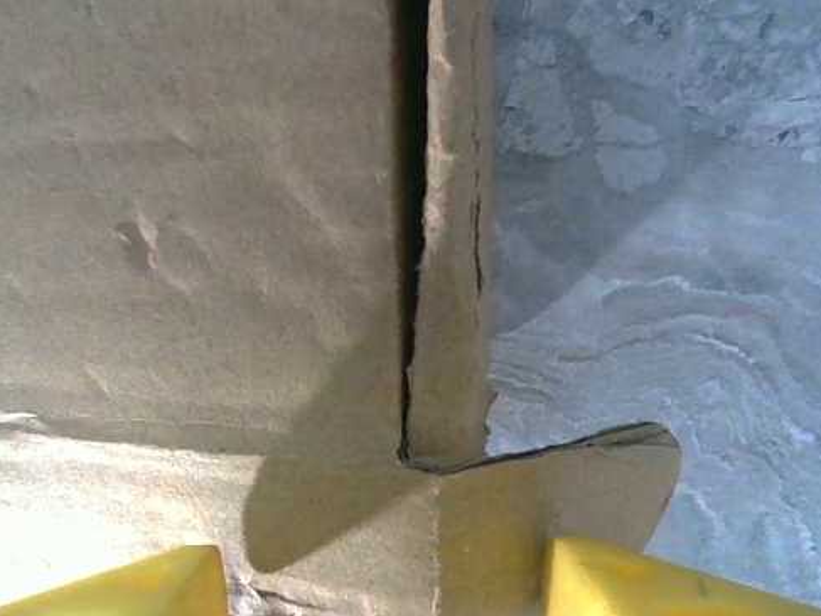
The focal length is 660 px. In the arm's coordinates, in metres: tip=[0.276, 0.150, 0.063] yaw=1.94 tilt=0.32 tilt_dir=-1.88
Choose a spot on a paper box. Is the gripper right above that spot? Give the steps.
Paper box: pixel (122, 169)
Spot straight below the gripper: (384, 572)
Gap right in the picture ≈ -0.034 m
Gap up in the picture ≈ 0.056 m
Picture right, in the arm's axes = (cos(yaw), sin(yaw)) = (cos(1.94), sin(1.94)) = (-0.361, 0.933)
Picture up, in the arm's axes = (-sin(yaw), cos(yaw)) = (-0.933, -0.361)
Move = gap right × picture right + gap up × picture up = -0.034 × (-0.361, 0.933) + 0.056 × (-0.933, -0.361) = (-0.040, -0.052) m
Goal = tip + move = (0.276, 0.150) + (-0.040, -0.052) = (0.236, 0.098) m
Length of the move = √((-0.040)² + (-0.052)²) = 0.066 m
Lined up (within 0.02 m)? 0.066 ≥ 0.02, so no
